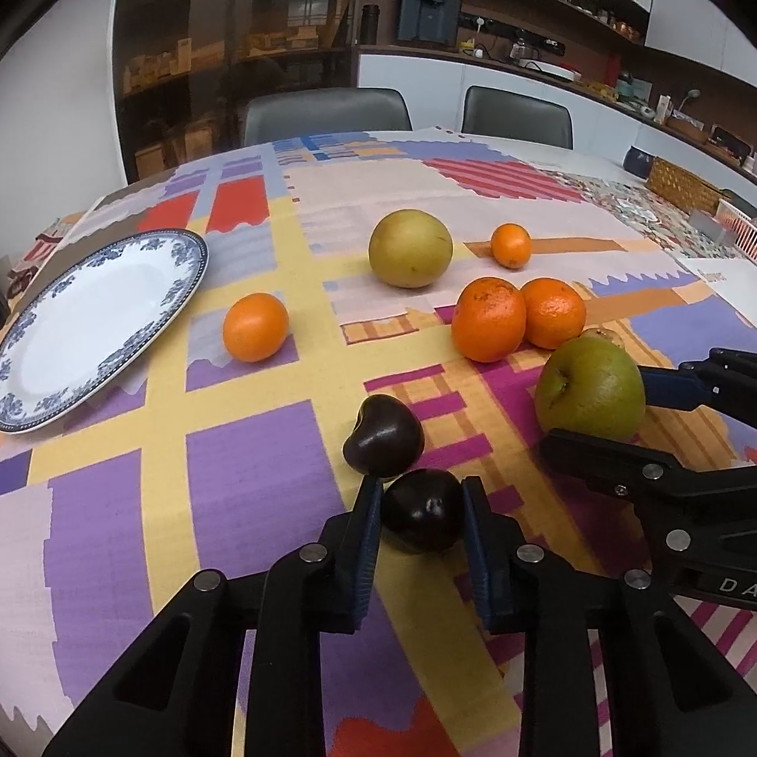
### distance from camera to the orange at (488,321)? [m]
0.152 m

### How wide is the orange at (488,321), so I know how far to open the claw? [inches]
1.3 in

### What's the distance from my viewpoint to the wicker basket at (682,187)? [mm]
556 mm

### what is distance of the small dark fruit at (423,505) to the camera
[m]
0.105 m

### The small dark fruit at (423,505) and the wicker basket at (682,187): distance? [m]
0.911 m

